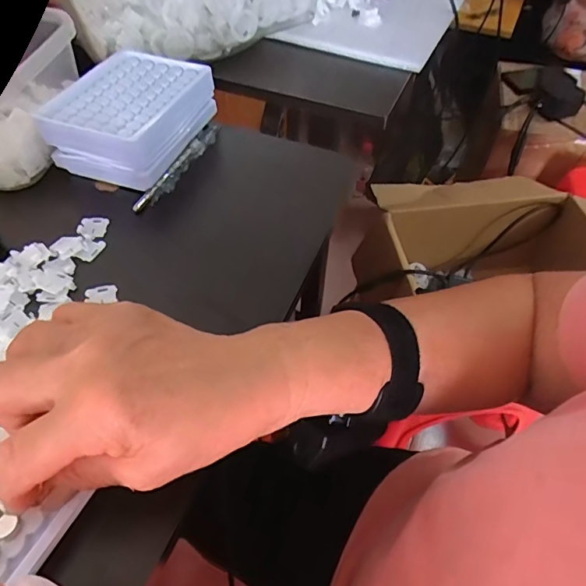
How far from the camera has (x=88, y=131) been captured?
0.363 metres

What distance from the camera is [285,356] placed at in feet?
0.767

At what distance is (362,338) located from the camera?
0.260 m

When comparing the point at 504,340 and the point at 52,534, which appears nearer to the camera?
the point at 52,534

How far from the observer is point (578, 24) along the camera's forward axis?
1342 millimetres

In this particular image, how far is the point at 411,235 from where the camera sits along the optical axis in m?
0.677

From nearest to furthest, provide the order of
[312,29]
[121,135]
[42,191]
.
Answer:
1. [121,135]
2. [42,191]
3. [312,29]

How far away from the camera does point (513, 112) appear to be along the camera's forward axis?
3.281ft

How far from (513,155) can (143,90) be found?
2.850ft

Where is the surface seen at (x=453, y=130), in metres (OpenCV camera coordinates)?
(0.441, -0.447, 1.283)

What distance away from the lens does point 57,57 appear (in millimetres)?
427

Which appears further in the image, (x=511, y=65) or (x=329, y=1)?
(x=511, y=65)

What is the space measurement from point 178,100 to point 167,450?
31.4cm

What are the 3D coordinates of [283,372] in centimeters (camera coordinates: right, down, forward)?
(-0.5, 3.8, 22.7)

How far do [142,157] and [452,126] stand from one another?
1.113 m

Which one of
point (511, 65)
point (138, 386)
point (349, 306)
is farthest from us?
point (511, 65)

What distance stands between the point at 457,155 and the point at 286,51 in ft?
3.305

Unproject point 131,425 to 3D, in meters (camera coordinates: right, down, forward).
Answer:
(-0.064, 0.052, 0.183)

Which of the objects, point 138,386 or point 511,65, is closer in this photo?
point 138,386

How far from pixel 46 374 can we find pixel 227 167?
30.0 cm

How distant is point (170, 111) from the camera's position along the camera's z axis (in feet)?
1.294

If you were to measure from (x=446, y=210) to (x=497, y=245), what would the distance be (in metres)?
0.134

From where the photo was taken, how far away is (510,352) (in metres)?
0.301
